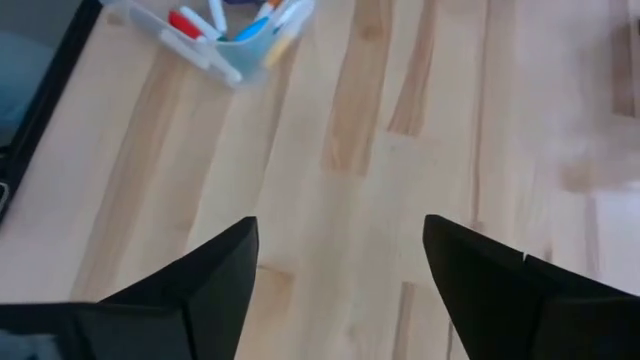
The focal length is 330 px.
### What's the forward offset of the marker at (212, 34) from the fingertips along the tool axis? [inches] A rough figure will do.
Still 9 inches.

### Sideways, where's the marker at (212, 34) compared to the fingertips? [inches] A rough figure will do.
4 inches left.

